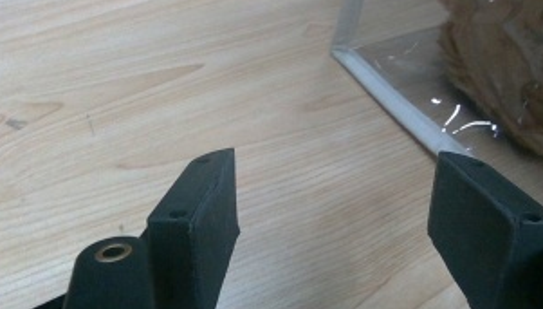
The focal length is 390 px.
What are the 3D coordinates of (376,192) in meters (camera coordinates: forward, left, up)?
(0.167, -0.046, -0.016)

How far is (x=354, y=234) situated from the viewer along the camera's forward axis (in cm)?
15.5

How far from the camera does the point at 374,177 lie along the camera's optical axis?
17.2cm

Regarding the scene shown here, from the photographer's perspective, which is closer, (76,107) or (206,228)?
(206,228)

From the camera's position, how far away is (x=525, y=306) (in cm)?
7.1

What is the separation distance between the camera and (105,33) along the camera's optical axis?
0.779ft

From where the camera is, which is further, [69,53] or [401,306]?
[69,53]

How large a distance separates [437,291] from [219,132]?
0.116 metres

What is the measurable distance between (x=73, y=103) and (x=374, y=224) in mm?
156

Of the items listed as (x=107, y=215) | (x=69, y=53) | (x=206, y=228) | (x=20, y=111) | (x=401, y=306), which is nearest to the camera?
(x=206, y=228)

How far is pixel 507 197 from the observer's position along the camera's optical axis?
0.075 m

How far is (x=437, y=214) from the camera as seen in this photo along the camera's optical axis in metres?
0.097

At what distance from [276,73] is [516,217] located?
6.42 inches

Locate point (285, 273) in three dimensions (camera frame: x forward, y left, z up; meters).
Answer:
(0.145, -0.006, -0.045)

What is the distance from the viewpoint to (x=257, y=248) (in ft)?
0.497

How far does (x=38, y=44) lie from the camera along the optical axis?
0.231m

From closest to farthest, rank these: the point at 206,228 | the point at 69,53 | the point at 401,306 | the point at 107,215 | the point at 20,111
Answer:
the point at 206,228 < the point at 401,306 < the point at 107,215 < the point at 20,111 < the point at 69,53

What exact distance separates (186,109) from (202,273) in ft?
0.438

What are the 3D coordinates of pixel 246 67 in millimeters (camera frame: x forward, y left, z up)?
(218, 13, 47)

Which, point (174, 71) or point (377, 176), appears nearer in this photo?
point (377, 176)

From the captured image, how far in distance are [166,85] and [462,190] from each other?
0.164 metres

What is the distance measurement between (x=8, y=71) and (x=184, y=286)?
0.200 meters

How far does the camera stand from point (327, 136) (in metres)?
0.187
